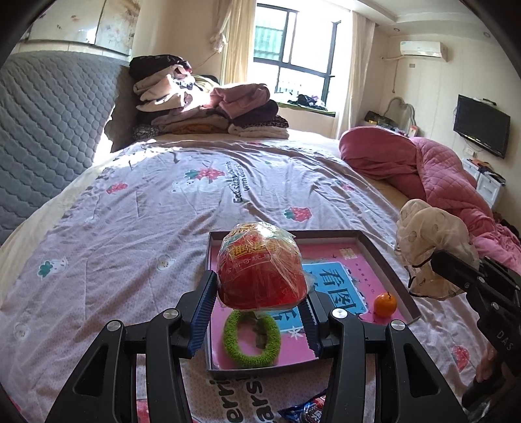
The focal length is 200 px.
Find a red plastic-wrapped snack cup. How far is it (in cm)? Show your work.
Pixel: (259, 259)
Opposite edges: (218, 267), (301, 264)
Apparent size = √((301 − 218)² + (267 − 264)²) = 83 px
True size ≈ 4.5 cm
Depth = focal length × true size ÷ apparent size = 200 × 4.5 ÷ 83 = 10.8 cm
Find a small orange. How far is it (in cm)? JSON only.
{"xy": [384, 306], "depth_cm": 22.8}
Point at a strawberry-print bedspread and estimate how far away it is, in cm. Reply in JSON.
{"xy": [125, 252], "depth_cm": 29.0}
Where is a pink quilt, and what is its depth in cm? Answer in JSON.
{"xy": [422, 168], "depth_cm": 63.4}
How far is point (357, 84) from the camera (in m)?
2.129
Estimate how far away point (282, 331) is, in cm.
22.3
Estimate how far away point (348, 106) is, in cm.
231.2
